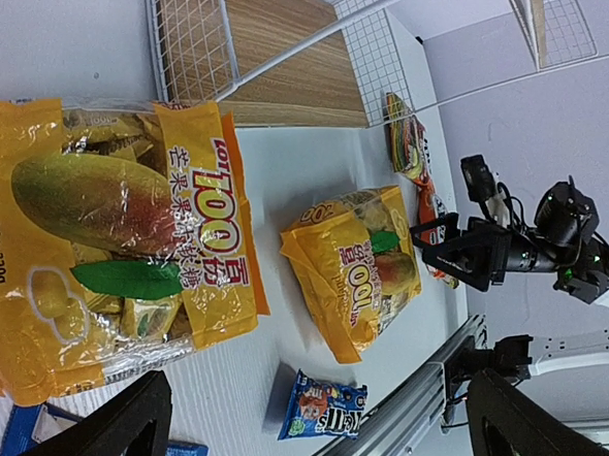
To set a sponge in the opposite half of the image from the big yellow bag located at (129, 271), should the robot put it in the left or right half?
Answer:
right
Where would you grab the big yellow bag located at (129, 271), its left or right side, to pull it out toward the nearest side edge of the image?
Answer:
left
